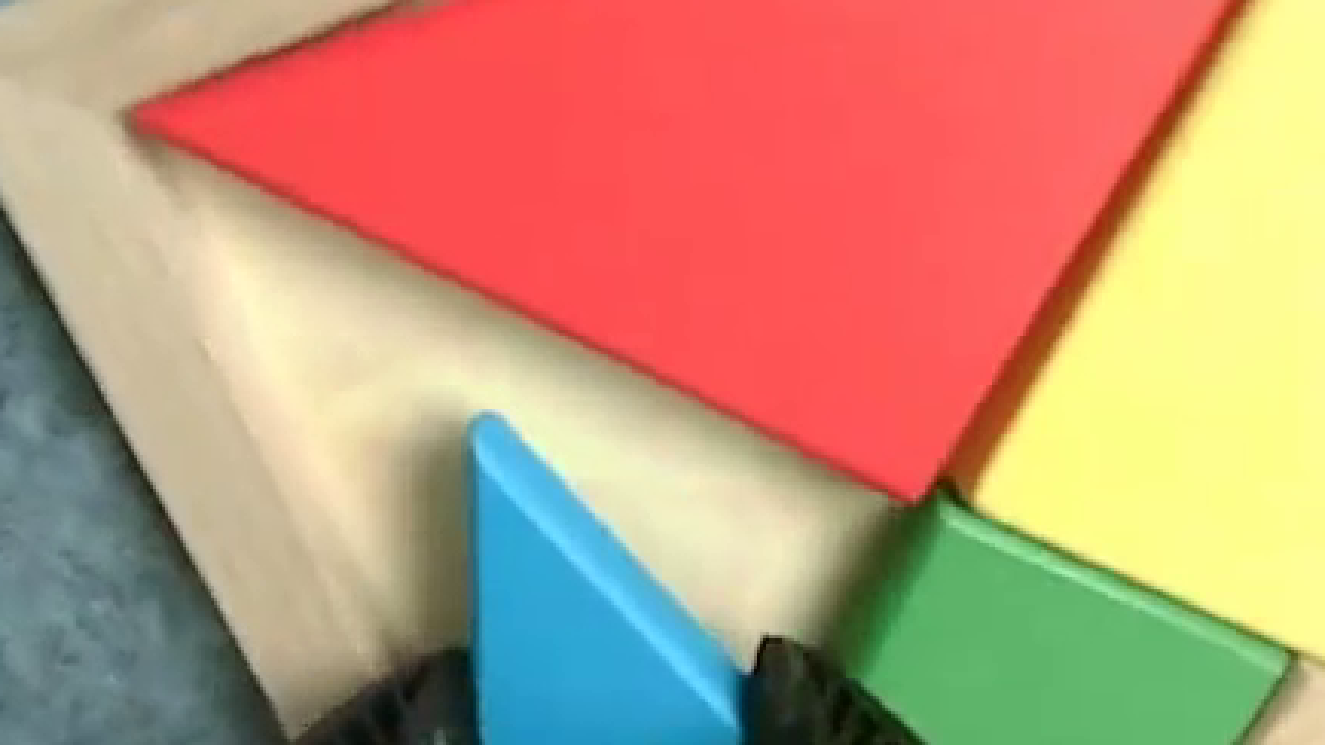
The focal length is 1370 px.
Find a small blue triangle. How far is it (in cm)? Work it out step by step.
Position in the image: (569, 682)
Edge pixels: (472, 679), (740, 676)
Apparent size = √((740 − 472)² + (679 − 676)²) = 268 px
Physical size ≈ 2.3 cm
Distance = focal length × physical size ÷ apparent size = 1370 × 2.3 ÷ 268 = 11.8 cm
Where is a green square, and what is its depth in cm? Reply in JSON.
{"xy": [1045, 694], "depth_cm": 11.9}
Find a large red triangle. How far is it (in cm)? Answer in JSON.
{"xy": [816, 129], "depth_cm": 10.2}
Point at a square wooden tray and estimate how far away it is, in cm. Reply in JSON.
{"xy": [145, 355], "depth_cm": 10.8}
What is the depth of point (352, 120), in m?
0.102
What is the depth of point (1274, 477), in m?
0.112
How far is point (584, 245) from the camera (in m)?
0.105
